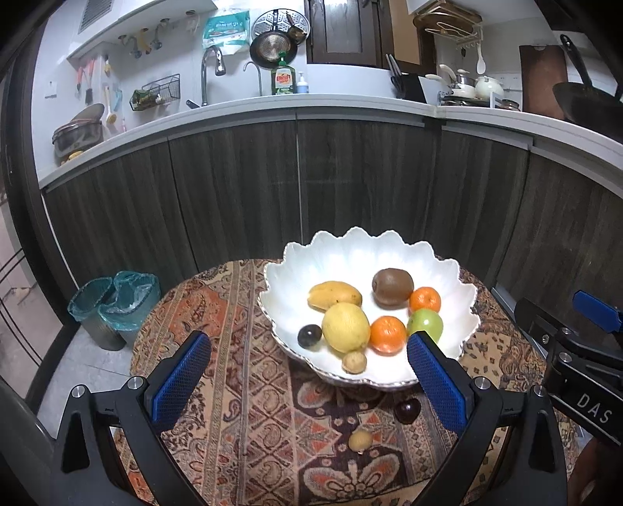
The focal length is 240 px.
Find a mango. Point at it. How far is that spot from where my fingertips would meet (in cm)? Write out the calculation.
Where the fingertips would meet: at (309, 327), depth ≈ 13.1 cm
Mango: at (335, 295), depth ≈ 31.3 cm
Forward = object depth - fingertip depth = 31.3 - 13.1 = 18.2 cm
Right of the fingertips ≈ 3.4 cm
Down from the fingertips ≈ 0.6 cm
Total distance = √(forward² + right² + down²) = √(18.2² + 3.4² + 0.6²) = 18.5 cm
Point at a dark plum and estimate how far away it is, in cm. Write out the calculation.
Pixel: (310, 336)
Edges: (297, 341), (321, 330)
Span in the image = √((321 - 297)² + (341 - 330)²) = 26 px
Real span ≈ 3.0 cm
Distance = focal length × real span / span in the image = 240 × 3.0 / 26 = 27.7 cm
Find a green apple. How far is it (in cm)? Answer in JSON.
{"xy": [425, 323], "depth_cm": 25.2}
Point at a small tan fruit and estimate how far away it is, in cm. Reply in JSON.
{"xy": [354, 362], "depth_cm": 23.1}
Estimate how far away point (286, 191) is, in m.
0.704
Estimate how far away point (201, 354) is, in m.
0.094
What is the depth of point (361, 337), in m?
0.245
